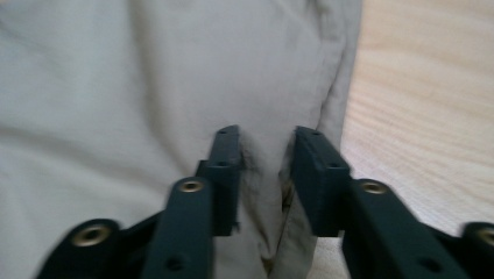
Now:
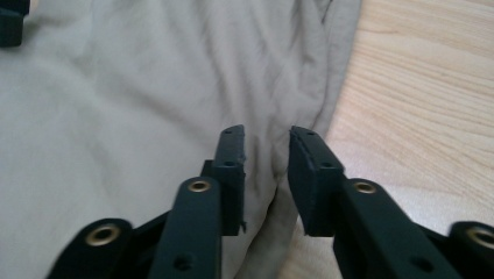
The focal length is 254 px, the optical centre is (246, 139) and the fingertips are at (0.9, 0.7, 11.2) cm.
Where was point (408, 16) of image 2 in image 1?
[395, 27]
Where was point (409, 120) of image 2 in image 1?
[398, 147]
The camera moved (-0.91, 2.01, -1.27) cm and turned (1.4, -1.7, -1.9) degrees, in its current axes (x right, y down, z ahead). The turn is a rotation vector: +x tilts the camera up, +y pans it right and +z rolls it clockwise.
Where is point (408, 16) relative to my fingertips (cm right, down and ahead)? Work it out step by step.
Match in image 1: (395, 27)
Lens distortion: small
Without the rotation = (395, 27) rotated by (-1.4, 1.7, 1.9) degrees = (407, 38)
Shift in y = 38 - 16 = 22 px
Pixels from centre = 38 - 139 = -101 px
Depth = (focal length * move down - pixels from centre * move ahead) / shift = (254 * 2.01 - (-101) * (-1.27)) / 22 = (510.54 - 128.27) / 22 = 382.27 / 22 = 17.4 cm
Right of the camera = (x - centre x) * depth / focal length = (408 - 246) * 17.4 / 254 = 11.1 cm
Down from the camera = (y - centre y) * depth / focal length = (16 - 139) * 17.4 / 254 = -8.4 cm
From the fingertips = (right, down, depth) - fingertips = (11.1, -8.4, 17.4) - (0.9, 0.7, 11.2) = (10.2, -9.1, 6.2) cm
Between the fingers? no
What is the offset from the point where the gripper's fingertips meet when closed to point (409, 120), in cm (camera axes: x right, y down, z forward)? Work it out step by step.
Match in image 1: (398, 147)
Lens distortion: small
Without the rotation = (398, 147) rotated by (-1.4, 1.7, 1.9) degrees = (408, 159)
Shift in y = 159 - 120 = 39 px
Pixels from centre = 159 - 139 = 20 px
Depth = (focal length * move down - pixels from centre * move ahead) / shift = (254 * 2.01 - 20 * (-1.27)) / 39 = (510.54 - (-25.4)) / 39 = 535.94 / 39 = 13.7 cm
Right of the camera = (x - centre x) * depth / focal length = (409 - 246) * 13.7 / 254 = 8.8 cm
Down from the camera = (y - centre y) * depth / focal length = (120 - 139) * 13.7 / 254 = -1.0 cm
From the fingertips = (right, down, depth) - fingertips = (8.8, -1.0, 13.7) - (0.9, 0.7, 11.2) = (7.9, -1.7, 2.5) cm
Between the fingers? no
